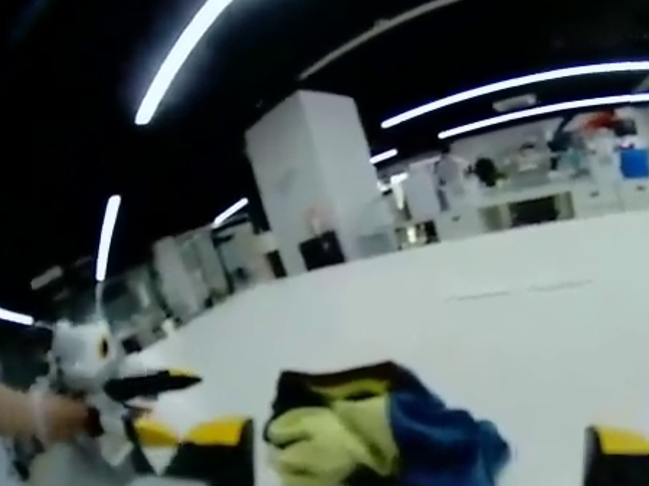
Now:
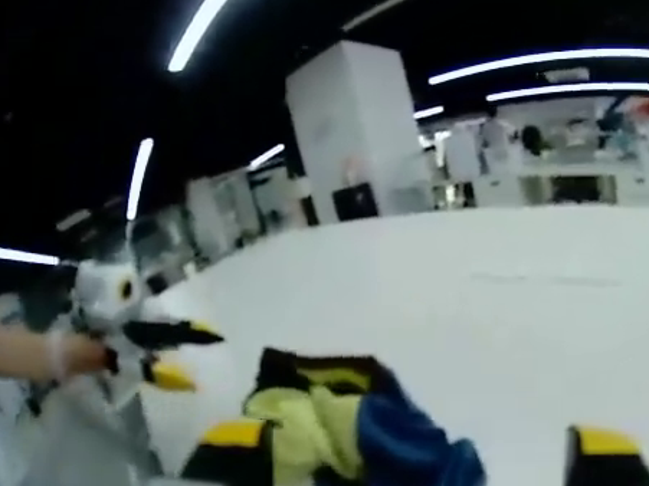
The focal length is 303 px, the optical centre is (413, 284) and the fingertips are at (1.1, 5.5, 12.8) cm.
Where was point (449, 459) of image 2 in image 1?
[479, 435]
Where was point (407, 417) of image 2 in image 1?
[434, 406]
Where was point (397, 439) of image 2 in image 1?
[429, 425]
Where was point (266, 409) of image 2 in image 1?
[288, 426]
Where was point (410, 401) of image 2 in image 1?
[433, 393]
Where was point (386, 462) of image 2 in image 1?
[422, 448]
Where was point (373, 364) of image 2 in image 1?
[391, 367]
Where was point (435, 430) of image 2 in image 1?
[461, 412]
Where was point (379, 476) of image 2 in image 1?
[416, 464]
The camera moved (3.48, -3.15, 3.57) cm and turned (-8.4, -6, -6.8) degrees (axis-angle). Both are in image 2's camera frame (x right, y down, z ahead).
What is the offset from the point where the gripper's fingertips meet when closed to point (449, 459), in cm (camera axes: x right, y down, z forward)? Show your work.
Same point in image 1: (479, 435)
Lens distortion: too large to triangulate
Depth ≈ 18.1 cm
Right of the camera ≈ 2.5 cm
Down from the camera ≈ 12.0 cm
Offset = (right, down, depth) - fingertips = (2.5, 12.0, 18.1) - (1.1, 5.5, 12.8) = (1.4, 6.5, 5.3) cm
Between the fingers? no
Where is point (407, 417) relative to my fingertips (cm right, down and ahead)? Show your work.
Same point in image 1: (434, 406)
Lens distortion: small
Without the rotation = (434, 406) rotated by (8.4, 6, 6.8) degrees = (453, 361)
Disparity in y = 361 - 417 = -56 px
Pixels from centre = 361 - 284 = 77 px
Depth = (focal length * move down - pixels from centre * move ahead) / disparity = (303 * (-3.15) - 77 * 3.57) / (-56) = (-954.45 - 274.89) / (-56) = -1229.34 / (-56) = 22.0 cm
Right of the camera ≈ -0.4 cm
Down from the camera ≈ 10.4 cm
Offset = (right, down, depth) - fingertips = (-0.4, 10.4, 22.0) - (1.1, 5.5, 12.8) = (-1.5, 4.9, 9.2) cm
Between the fingers? no
